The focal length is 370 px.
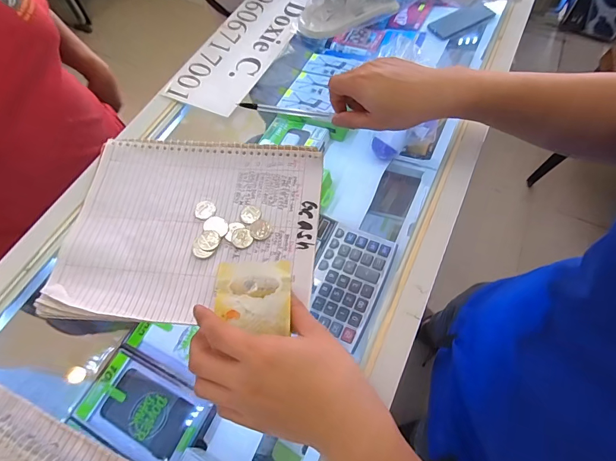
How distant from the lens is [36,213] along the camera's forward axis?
2.025 feet

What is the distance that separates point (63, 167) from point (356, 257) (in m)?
0.494

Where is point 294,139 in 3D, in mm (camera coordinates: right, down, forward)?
(-26, -192, 770)

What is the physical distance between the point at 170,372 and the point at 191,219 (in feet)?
1.005

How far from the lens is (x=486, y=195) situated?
1.574 meters

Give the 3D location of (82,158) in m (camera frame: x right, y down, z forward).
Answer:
(-0.375, -0.123, 0.646)

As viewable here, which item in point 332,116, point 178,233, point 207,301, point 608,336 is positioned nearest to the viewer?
point 608,336

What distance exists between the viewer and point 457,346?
0.441m

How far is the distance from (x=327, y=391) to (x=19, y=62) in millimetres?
628

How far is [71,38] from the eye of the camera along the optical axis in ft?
2.692

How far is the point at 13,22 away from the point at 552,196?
5.768 feet

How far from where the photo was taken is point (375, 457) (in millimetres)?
264

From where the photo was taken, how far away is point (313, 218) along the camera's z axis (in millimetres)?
392

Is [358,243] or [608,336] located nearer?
[608,336]

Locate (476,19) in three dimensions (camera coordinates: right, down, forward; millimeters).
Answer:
(410, -511, 848)

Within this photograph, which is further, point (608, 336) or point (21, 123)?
point (21, 123)

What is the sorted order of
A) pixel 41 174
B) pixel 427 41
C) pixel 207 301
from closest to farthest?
pixel 207 301
pixel 41 174
pixel 427 41

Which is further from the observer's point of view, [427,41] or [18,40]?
[427,41]

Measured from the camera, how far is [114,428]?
1.880 feet

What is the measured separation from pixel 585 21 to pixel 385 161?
211.1cm

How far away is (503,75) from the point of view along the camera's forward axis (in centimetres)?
36.1

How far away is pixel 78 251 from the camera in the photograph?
388 millimetres

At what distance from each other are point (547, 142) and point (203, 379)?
408 mm
